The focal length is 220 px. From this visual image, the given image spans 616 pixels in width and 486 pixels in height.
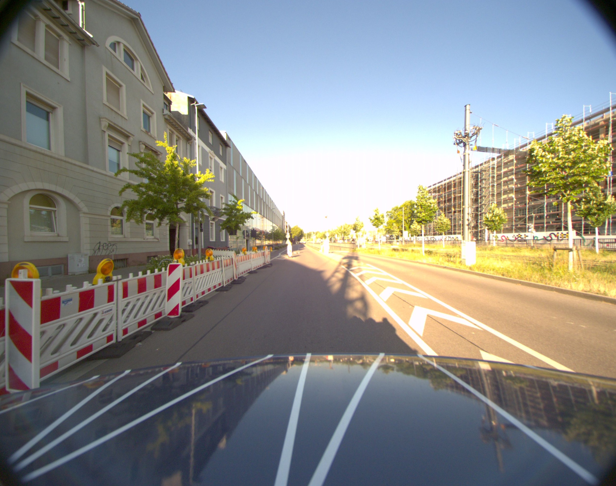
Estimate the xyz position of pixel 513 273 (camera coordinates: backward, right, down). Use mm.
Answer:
(-8542, 8054, 1109)

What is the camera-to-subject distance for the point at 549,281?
23.6ft

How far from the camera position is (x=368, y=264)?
14697 mm

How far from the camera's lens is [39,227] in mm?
9142

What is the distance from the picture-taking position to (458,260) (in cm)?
1259

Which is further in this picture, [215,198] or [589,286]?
[215,198]

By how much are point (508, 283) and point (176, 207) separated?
14453 mm

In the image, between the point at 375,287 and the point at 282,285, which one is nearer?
the point at 375,287

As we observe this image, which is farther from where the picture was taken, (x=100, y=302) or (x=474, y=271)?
(x=474, y=271)

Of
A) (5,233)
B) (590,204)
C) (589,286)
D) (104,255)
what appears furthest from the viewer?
(590,204)

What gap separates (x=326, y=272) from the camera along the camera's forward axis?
11657mm

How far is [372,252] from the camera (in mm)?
25526

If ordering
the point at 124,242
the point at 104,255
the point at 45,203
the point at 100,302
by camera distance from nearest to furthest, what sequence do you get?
1. the point at 100,302
2. the point at 45,203
3. the point at 104,255
4. the point at 124,242

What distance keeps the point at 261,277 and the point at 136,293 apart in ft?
23.3

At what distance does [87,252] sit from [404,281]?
1456 centimetres

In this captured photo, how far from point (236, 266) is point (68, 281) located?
23.1ft

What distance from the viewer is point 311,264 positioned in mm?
15771

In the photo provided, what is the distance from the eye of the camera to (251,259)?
38.1 feet

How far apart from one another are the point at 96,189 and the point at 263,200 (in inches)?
1979

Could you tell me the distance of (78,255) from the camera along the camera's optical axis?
10.1 m

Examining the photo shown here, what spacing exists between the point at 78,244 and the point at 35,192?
2.62m

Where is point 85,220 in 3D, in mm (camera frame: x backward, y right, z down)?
(-10331, -10661, -1183)

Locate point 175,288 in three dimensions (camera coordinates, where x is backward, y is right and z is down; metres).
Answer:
(-4.38, -2.71, 0.87)
